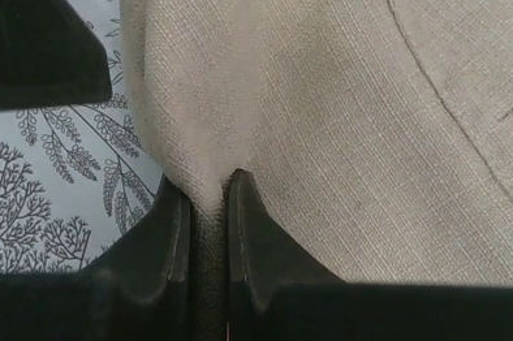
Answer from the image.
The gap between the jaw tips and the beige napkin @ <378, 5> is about 7.0 centimetres.
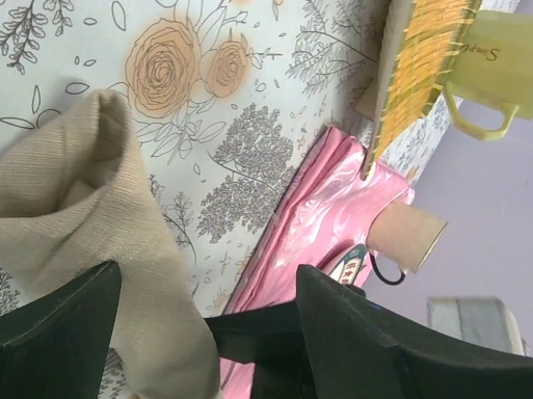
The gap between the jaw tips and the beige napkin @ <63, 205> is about 5.6 centimetres.
